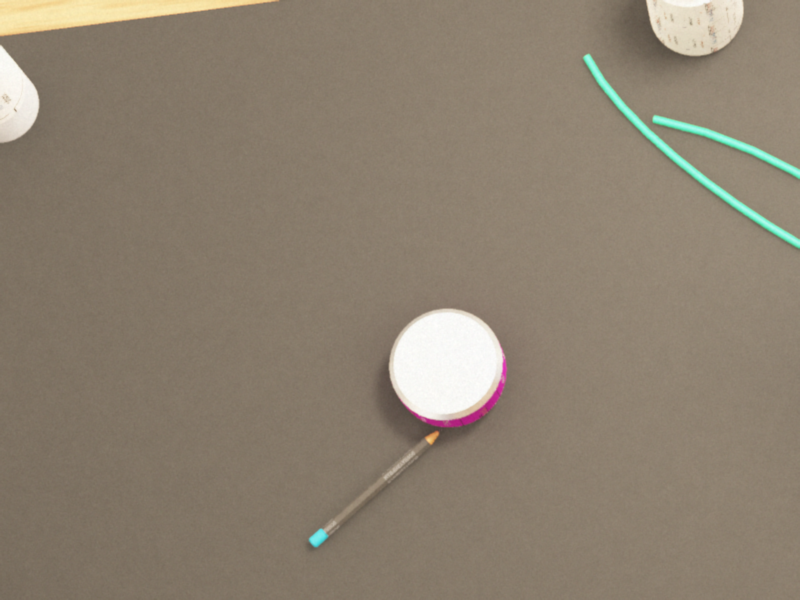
(1) Distance of the can seen at (448, 368) from the lens?
Solution: It's roughly 2.25 meters from the lens.
(2) How much distance separates the camera from the pencil seen at (373, 489)?
Solution: That's 2.26 meters.
(3) So how far away from us is point (442, 348) in this picture?
Solution: 2.25 meters or so.
(4) what depth is point (678, 41) at
Solution: It's roughly 2.29 meters from the lens.
(5) I'd like to know the distance between the pencil seen at (373, 489) and point (236, 461).
Solution: I'd say 0.11 meters.
(6) So how far is the can seen at (448, 368) from point (678, 41)?
Solution: The distance is about 0.30 meters.
